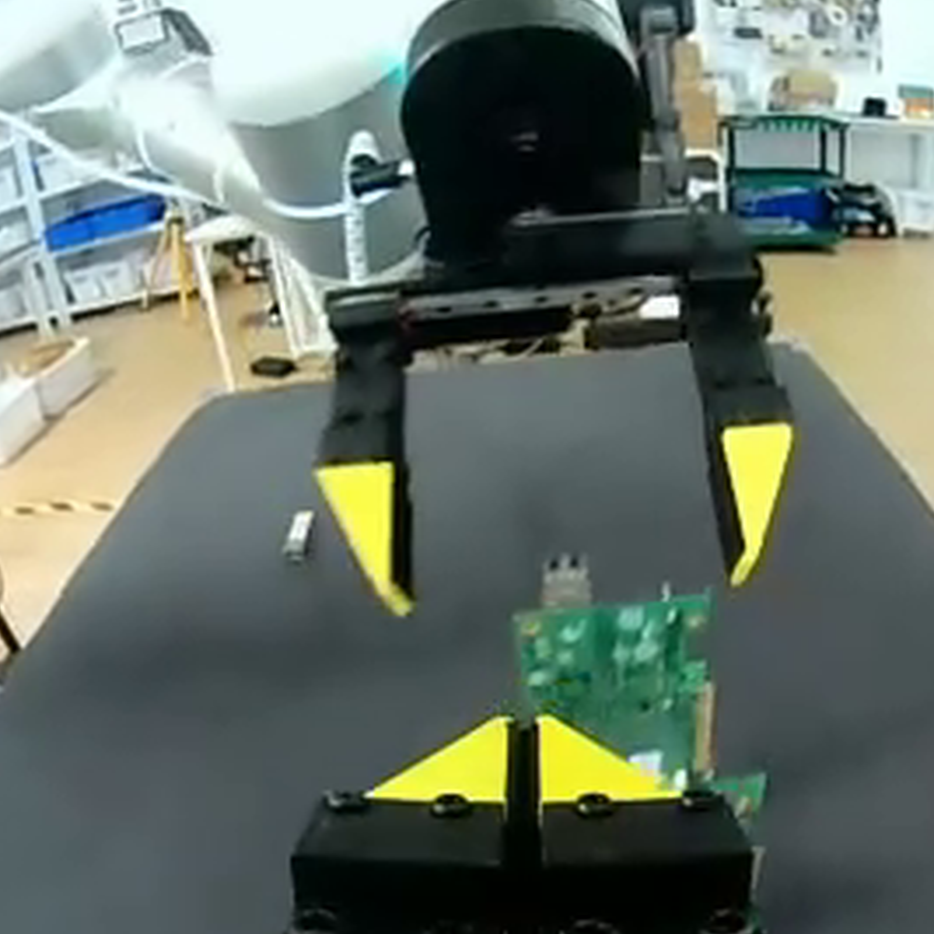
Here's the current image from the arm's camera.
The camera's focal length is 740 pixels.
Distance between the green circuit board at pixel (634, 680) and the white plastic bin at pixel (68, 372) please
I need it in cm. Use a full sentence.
The vector from the green circuit board at pixel (634, 680) to the white plastic bin at pixel (68, 372) has a length of 358.4 centimetres.
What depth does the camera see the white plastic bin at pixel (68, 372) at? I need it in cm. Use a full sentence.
From where the picture was taken, the white plastic bin at pixel (68, 372) is about 294.1 centimetres away.
